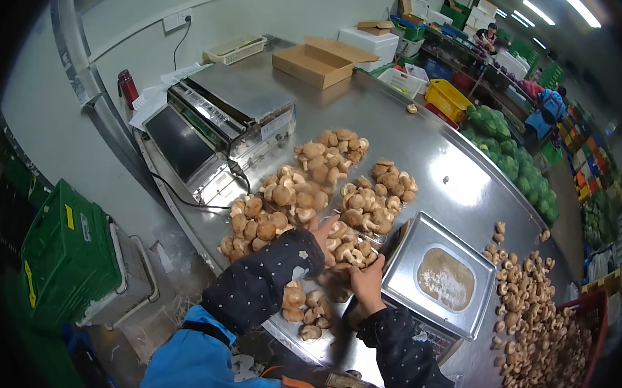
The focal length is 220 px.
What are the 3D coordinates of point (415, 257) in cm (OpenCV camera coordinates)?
(25.2, 15.4, 47.2)

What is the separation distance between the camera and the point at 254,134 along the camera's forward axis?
0.619 m

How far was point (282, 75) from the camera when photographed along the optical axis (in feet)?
3.509

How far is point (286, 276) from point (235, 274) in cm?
7.9

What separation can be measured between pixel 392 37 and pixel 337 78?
175.5 cm

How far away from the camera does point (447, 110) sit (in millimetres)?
2270

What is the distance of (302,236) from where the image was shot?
0.372 m

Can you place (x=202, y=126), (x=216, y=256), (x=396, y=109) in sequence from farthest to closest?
(x=396, y=109) > (x=202, y=126) > (x=216, y=256)

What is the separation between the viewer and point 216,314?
261 millimetres

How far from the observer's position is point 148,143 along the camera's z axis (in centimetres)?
73.4

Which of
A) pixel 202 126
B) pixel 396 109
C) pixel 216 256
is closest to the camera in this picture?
pixel 216 256

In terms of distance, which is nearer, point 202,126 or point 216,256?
point 216,256

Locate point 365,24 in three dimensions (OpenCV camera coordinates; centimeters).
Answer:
(55.5, -182.5, 176.1)

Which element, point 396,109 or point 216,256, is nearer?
point 216,256

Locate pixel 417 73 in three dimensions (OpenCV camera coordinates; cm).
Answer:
(148.2, -171.4, 245.9)

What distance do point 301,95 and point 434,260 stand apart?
975 mm

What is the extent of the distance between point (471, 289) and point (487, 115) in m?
2.161

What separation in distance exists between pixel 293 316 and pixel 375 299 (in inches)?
8.23

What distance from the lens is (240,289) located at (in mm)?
289

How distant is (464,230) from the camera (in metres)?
0.642

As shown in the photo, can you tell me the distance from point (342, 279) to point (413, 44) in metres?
3.358

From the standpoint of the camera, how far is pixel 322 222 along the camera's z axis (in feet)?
1.670
